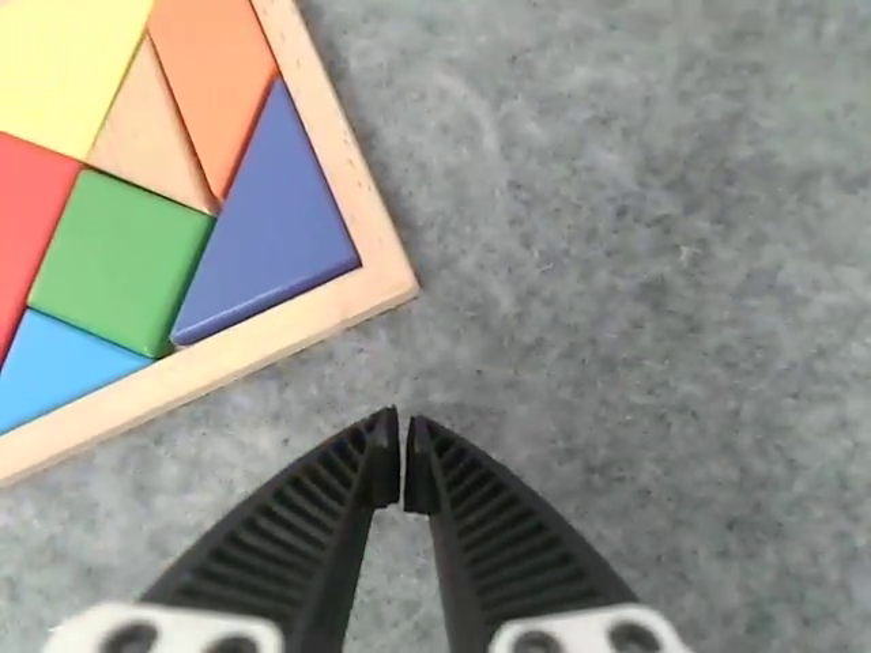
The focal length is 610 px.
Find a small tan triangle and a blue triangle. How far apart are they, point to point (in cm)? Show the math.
Small tan triangle: pixel (143, 146), depth ≈ 14.3 cm
Blue triangle: pixel (279, 244), depth ≈ 13.7 cm
Gap across the image ≈ 4.1 cm
Depth gap = 14.3 − 13.7 = 0.6 cm
Straight-line distance = √(gap across the image² + depth gap²) = √(4.1² + 0.6²) = 4.1 cm
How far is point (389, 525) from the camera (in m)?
0.138
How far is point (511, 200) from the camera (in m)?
0.141
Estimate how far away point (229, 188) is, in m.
0.140
